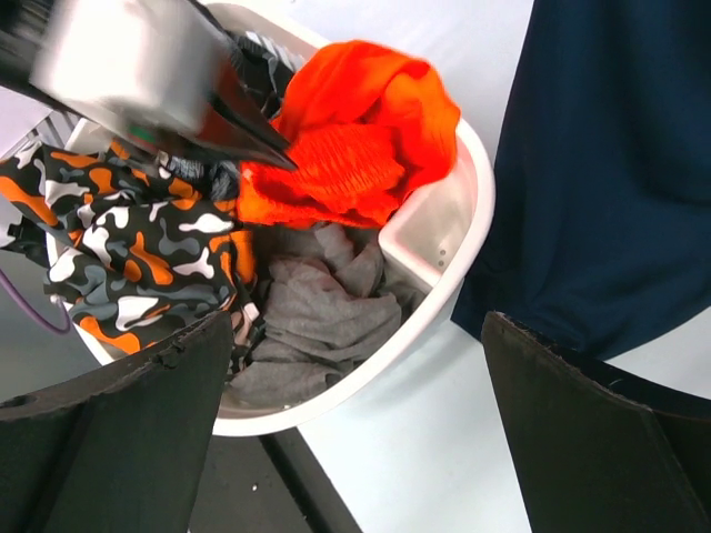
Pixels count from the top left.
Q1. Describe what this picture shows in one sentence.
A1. A wrist or gripper camera looks down at a white basket holding bright orange, grey and camouflage-patterned cloth, with dark navy fabric to the right and dark gripper fingers at the bottom.

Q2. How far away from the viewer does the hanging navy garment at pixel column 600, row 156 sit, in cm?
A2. About 27.4cm.

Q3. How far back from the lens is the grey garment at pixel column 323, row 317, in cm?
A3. About 35.8cm.

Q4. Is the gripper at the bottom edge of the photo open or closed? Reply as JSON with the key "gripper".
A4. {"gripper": "open"}

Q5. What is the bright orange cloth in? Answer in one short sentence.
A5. The bright orange cloth is in a white basket.

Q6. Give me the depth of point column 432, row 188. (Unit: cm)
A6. About 37.2cm.

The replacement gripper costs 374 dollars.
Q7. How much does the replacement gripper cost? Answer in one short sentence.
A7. The replacement gripper costs 374 dollars.

